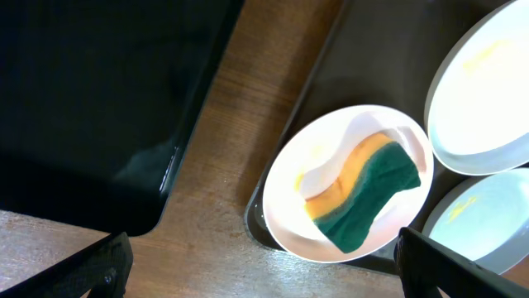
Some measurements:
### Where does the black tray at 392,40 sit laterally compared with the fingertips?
11.8 cm to the right

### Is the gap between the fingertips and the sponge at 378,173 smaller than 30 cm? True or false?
true

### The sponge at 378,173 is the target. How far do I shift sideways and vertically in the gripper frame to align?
10.9 cm to the right, 6.1 cm down

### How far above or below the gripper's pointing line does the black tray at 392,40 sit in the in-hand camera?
5.5 cm up

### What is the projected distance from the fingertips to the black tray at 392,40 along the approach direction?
19.7 cm

